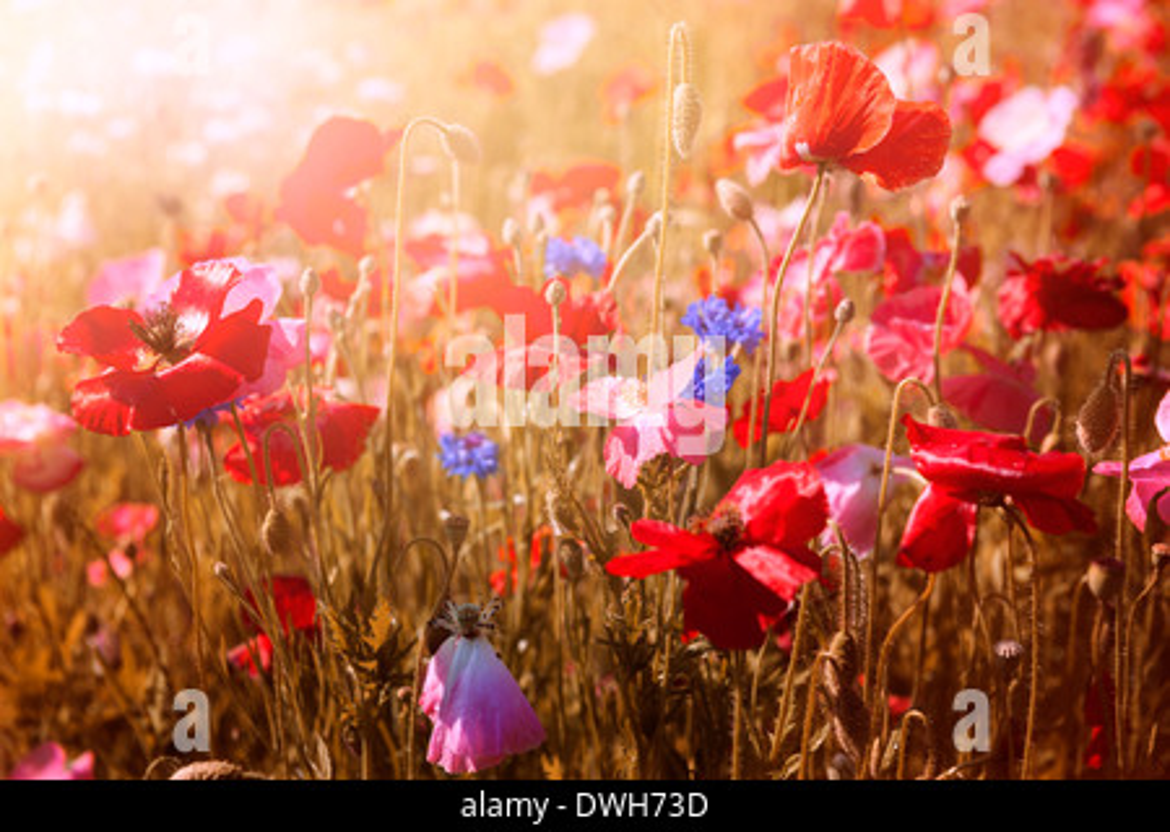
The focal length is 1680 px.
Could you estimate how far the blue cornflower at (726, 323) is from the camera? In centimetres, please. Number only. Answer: 73.6
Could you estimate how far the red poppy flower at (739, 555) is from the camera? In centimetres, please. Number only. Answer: 62.8
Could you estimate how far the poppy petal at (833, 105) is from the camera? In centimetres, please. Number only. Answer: 65.3
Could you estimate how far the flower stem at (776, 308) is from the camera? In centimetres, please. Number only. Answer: 65.7
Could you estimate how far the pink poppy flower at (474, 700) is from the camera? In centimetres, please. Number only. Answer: 66.2
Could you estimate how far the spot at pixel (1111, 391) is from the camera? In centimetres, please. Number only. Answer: 68.1
